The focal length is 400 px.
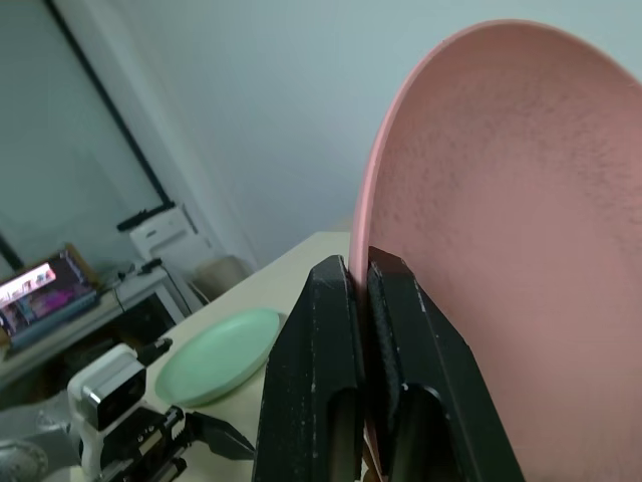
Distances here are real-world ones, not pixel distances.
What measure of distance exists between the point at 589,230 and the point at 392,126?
111 millimetres

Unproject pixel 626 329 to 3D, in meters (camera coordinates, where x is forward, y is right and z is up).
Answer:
(0.145, 0.115, -0.033)

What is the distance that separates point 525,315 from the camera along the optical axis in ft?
0.434

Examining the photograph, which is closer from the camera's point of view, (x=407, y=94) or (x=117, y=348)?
(x=407, y=94)

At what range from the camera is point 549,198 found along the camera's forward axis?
0.513ft

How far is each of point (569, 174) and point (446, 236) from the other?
0.254ft

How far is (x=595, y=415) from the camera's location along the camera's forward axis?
0.415 ft

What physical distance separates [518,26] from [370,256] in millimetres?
106

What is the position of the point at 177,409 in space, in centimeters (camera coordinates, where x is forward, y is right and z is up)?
(32.3, -11.4, -13.9)

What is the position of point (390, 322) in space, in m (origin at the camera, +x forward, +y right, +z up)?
(0.066, 0.013, -0.014)

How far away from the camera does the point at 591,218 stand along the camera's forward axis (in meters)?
0.163

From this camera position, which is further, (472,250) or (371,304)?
(472,250)

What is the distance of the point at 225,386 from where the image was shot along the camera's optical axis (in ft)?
1.585

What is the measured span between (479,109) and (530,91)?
29 mm

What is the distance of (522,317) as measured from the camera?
13.1 centimetres

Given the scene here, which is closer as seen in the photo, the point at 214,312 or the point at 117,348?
the point at 117,348

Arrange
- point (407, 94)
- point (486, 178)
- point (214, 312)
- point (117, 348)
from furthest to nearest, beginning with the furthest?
point (214, 312) → point (117, 348) → point (486, 178) → point (407, 94)

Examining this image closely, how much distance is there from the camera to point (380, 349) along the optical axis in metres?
0.069

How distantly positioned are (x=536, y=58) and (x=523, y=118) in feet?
0.071

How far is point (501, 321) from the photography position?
0.417 feet

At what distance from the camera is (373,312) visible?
74 millimetres

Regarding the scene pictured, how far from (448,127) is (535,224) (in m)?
0.053

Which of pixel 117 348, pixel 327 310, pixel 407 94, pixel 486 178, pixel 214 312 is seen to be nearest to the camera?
pixel 327 310
